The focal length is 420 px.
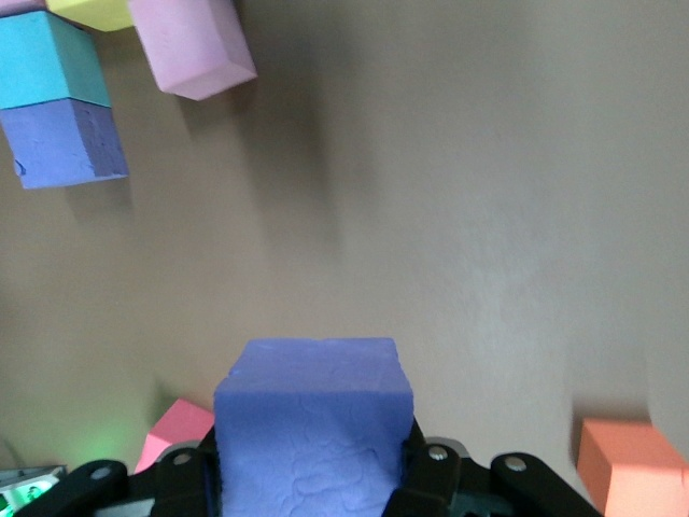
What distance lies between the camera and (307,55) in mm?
344

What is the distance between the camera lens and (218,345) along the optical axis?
426 mm

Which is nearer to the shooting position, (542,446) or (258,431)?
(258,431)

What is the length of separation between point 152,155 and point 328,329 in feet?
0.760

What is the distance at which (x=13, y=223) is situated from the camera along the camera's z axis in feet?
1.384

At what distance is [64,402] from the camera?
47.2 cm

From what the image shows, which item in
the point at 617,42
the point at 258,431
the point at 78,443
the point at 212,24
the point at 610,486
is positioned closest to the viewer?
the point at 258,431

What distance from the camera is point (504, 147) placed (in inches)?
13.49

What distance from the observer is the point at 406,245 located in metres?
0.374

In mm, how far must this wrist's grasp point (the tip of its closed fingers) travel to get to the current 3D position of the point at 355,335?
240

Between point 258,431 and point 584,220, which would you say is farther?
point 584,220

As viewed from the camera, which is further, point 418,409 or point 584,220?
point 418,409

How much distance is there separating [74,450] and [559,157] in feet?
1.977

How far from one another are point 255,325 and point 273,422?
0.304 meters

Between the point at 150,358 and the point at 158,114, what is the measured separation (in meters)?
0.248

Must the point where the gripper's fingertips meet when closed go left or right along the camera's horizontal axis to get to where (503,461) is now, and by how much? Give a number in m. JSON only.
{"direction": "right", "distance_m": 0.052}

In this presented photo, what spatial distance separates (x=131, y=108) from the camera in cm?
37.4

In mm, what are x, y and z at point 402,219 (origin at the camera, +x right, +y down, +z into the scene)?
(49, -36, 369)

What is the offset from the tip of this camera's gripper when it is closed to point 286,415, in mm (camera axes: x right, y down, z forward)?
(-6, -15, -45)

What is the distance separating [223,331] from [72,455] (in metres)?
0.266

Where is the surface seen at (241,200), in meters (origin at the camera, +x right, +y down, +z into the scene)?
(-0.097, -0.055, 0.384)

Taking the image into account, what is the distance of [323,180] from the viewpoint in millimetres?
369

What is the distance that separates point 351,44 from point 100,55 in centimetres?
22.4

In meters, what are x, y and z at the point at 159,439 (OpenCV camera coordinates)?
(-0.180, 0.173, 0.398)

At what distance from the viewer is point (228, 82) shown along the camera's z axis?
1.121ft

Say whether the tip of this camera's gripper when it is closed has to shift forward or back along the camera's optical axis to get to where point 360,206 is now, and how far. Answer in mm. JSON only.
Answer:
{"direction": "forward", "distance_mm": 207}

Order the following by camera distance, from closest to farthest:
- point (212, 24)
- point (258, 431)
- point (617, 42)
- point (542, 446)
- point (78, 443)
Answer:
point (258, 431) → point (212, 24) → point (617, 42) → point (542, 446) → point (78, 443)
